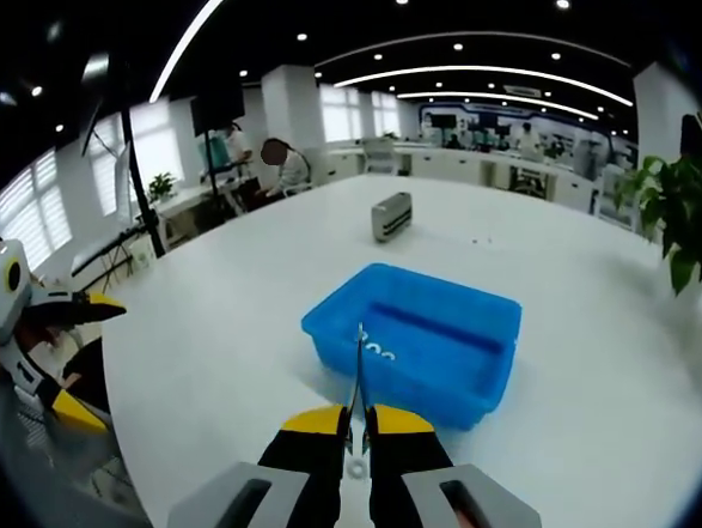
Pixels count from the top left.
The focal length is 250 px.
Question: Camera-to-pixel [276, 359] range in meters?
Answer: Approximately 0.239 m.

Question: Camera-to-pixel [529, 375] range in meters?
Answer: Approximately 0.180 m.

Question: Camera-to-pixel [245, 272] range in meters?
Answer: Approximately 0.418 m.

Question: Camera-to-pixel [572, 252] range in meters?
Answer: Approximately 0.375 m.

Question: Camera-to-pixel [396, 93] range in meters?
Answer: Approximately 5.453 m.

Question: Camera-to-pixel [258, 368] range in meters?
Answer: Approximately 0.231 m.

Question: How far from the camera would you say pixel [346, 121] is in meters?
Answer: That's 5.278 m.

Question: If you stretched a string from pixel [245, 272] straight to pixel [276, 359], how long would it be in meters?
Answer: That's roughly 0.225 m.

